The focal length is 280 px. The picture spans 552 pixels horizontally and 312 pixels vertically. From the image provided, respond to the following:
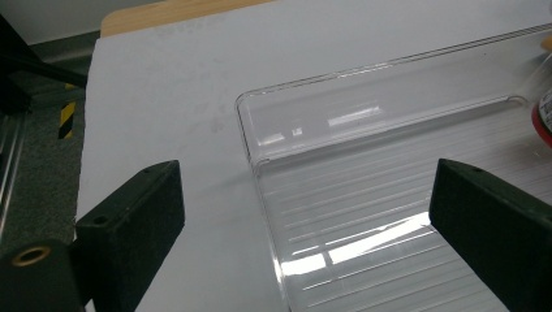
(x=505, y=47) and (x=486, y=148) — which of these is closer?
(x=486, y=148)

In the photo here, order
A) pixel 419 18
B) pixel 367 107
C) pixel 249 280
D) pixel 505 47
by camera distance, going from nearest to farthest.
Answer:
pixel 249 280 < pixel 367 107 < pixel 505 47 < pixel 419 18

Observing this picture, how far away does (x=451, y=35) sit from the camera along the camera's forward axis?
309 mm

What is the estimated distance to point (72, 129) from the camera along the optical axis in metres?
1.06

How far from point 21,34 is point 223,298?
4.946 ft

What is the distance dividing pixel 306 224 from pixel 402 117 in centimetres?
13.3

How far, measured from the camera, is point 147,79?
0.971 ft

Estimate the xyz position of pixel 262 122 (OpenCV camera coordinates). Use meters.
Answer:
(-0.012, -0.029, 0.256)

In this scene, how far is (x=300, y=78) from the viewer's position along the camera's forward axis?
0.28 metres

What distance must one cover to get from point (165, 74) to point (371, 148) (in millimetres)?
222

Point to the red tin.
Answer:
(544, 117)

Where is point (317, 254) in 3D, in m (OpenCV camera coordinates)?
(0.029, 0.068, 0.192)

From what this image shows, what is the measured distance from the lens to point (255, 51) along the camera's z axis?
0.31 m

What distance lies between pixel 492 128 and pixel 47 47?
61.93 inches

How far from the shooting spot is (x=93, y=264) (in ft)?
0.20

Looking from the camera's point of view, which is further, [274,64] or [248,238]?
[274,64]

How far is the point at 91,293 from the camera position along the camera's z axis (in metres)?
0.06

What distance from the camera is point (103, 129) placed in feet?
0.86
